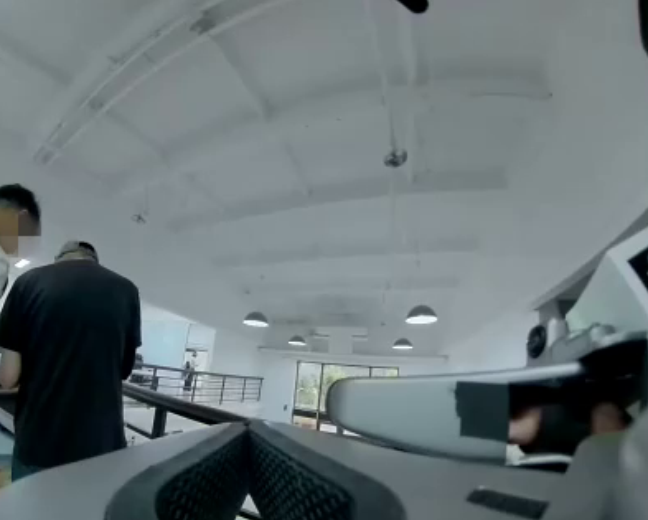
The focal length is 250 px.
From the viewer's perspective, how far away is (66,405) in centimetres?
33.8

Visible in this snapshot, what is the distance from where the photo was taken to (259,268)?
5.181 meters

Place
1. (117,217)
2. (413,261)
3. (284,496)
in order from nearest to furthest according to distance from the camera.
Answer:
1. (284,496)
2. (117,217)
3. (413,261)

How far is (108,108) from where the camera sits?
1.704 metres

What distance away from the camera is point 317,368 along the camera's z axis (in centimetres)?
637.7

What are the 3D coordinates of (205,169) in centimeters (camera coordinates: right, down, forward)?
(-148.8, -126.1, 300.6)

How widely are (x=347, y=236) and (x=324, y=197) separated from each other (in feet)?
3.582

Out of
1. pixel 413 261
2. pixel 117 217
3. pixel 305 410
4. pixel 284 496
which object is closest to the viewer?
pixel 284 496

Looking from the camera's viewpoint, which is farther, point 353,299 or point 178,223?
point 353,299

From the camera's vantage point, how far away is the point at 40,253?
70.25 inches

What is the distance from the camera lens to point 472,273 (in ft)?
15.761

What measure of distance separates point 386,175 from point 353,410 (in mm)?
3569

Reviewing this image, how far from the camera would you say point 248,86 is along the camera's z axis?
2.129 metres

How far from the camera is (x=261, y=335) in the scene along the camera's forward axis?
20.525 ft

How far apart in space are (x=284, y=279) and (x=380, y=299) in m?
2.465

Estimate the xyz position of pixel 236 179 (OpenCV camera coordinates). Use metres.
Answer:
(-1.140, -1.146, 3.259)

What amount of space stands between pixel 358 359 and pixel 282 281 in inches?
115.75

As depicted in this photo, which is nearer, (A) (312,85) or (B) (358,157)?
(A) (312,85)

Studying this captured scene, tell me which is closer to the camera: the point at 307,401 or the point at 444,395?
the point at 444,395

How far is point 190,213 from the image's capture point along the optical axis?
3.749m

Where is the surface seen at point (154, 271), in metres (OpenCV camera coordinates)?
(-2.892, 0.112, 3.625)

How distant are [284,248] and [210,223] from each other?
4.976 feet

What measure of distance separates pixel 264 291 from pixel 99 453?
571.2 centimetres
